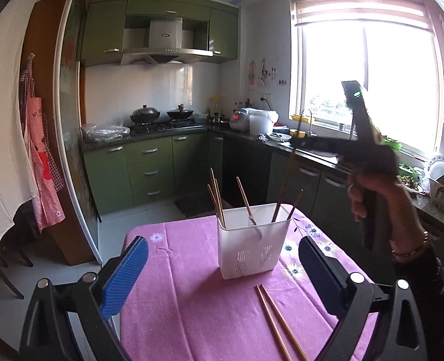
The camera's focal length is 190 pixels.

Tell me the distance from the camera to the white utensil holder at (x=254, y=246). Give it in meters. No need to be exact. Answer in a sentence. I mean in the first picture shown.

The distance from the camera to the white utensil holder at (x=254, y=246) is 0.36 meters.

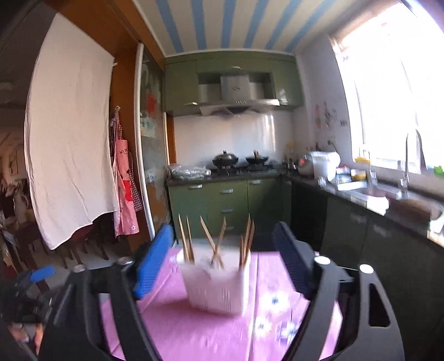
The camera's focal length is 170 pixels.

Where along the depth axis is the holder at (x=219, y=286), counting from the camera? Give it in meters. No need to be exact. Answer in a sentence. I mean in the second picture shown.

The estimated depth of the holder at (x=219, y=286) from the camera is 0.29 meters.

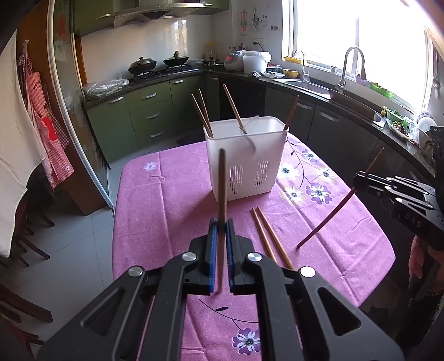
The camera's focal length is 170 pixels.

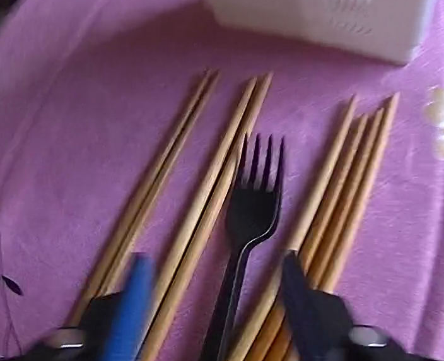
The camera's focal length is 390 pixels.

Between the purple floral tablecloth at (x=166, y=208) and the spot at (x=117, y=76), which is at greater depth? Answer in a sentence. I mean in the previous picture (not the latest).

Of the pair the purple floral tablecloth at (x=166, y=208) and the spot at (x=117, y=76), the one farther out is the spot at (x=117, y=76).

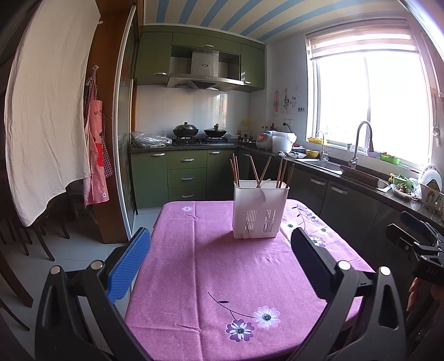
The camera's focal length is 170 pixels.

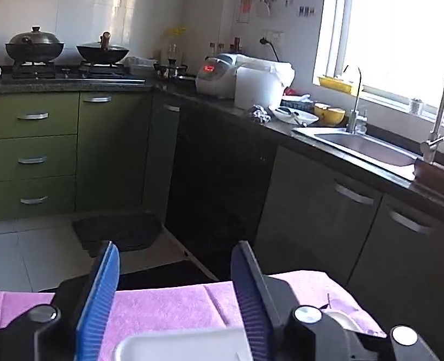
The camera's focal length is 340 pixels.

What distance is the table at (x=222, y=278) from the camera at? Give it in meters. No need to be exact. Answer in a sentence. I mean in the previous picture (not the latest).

Seen from the camera, the table at (x=222, y=278) lies at a depth of 0.33 meters.

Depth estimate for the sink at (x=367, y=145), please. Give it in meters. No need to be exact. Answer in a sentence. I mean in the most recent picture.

The estimated depth of the sink at (x=367, y=145) from the camera is 1.25 meters.

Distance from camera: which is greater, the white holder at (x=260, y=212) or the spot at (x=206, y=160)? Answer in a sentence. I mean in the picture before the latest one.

Measured from the camera, the farther of the white holder at (x=260, y=212) and the spot at (x=206, y=160) is the spot at (x=206, y=160).

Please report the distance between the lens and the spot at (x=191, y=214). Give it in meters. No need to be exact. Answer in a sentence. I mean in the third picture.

The camera is separated from the spot at (x=191, y=214) by 0.35 meters.

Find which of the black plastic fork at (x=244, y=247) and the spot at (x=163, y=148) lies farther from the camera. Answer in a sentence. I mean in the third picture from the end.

When the black plastic fork at (x=244, y=247) and the spot at (x=163, y=148) are compared by camera distance, the farther is the spot at (x=163, y=148).

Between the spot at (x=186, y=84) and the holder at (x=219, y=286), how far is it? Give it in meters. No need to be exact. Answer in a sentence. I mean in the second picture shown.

A straight line from the holder at (x=219, y=286) to the spot at (x=186, y=84) would be 2.11 meters long.

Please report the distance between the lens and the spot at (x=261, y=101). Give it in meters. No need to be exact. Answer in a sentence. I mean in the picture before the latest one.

The spot at (x=261, y=101) sits 2.27 meters from the camera.

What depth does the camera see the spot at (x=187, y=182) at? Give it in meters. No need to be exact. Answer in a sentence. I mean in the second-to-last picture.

The spot at (x=187, y=182) sits 2.01 meters from the camera.

